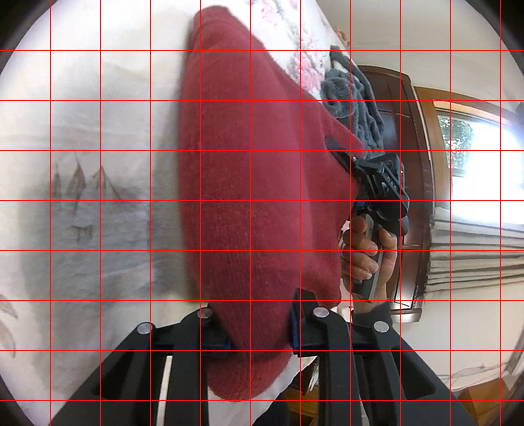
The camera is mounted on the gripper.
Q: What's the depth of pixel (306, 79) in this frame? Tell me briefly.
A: About 36.9 cm from the camera.
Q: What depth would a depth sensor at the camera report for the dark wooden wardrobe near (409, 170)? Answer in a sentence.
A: The camera is 94.5 cm from the dark wooden wardrobe near (409, 170).
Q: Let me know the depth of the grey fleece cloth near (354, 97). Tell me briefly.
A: 49.8 cm or so.
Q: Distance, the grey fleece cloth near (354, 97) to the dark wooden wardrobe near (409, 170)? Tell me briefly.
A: About 74.9 cm, straight-line.
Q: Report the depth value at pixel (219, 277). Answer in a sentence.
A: The depth is 8.0 cm.
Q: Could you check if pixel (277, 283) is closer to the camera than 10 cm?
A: yes
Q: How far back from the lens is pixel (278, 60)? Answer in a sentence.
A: It's about 27.1 cm away.
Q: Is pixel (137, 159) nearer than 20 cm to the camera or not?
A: yes
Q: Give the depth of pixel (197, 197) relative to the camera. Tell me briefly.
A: Roughly 8.5 cm from the viewpoint.
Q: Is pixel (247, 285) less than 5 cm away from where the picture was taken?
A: no
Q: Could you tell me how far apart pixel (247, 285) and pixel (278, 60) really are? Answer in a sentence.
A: They're about 37.0 cm apart.
